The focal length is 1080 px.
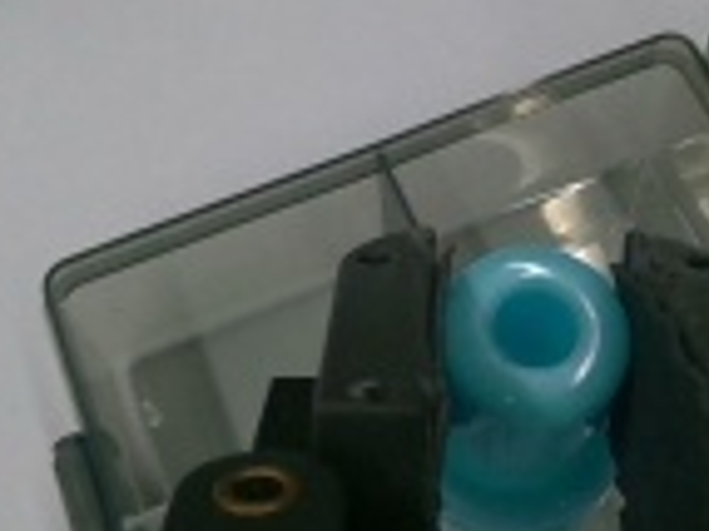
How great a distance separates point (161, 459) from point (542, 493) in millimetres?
141

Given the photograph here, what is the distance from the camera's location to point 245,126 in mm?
256

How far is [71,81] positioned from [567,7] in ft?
0.402

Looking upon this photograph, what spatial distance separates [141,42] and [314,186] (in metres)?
0.093

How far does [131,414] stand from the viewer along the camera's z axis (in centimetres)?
22.5

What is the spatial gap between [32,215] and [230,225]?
0.233 ft

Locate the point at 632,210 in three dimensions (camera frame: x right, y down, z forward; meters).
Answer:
(0.061, -0.012, 0.232)

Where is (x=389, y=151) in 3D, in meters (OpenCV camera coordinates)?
(0.007, -0.021, 0.198)

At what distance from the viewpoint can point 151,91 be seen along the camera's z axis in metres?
0.262

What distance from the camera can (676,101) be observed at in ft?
0.704

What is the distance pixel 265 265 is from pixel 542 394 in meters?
0.139

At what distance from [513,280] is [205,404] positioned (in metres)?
0.149

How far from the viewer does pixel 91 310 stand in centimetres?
19.5

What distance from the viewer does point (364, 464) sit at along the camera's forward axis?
0.069 metres

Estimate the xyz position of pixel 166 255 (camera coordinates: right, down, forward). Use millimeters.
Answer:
(-34, -2, 198)

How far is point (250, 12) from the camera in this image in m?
0.270

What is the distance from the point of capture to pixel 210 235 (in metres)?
0.199

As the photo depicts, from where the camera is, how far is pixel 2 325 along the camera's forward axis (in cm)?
23.7
